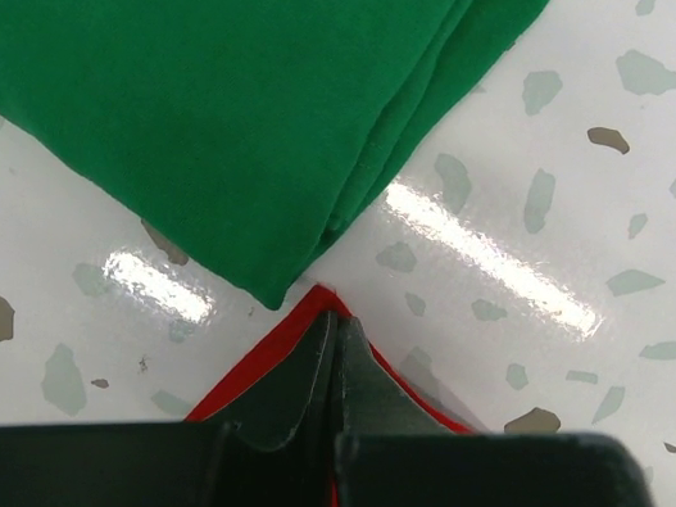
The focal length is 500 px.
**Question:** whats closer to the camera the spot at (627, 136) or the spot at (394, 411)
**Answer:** From the camera's viewpoint, the closer of the spot at (627, 136) and the spot at (394, 411) is the spot at (394, 411).

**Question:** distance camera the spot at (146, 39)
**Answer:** The distance from the camera to the spot at (146, 39) is 115mm.

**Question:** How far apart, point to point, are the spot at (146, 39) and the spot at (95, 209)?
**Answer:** Measured in 3D, the distance from the spot at (146, 39) to the spot at (95, 209) is 57mm.

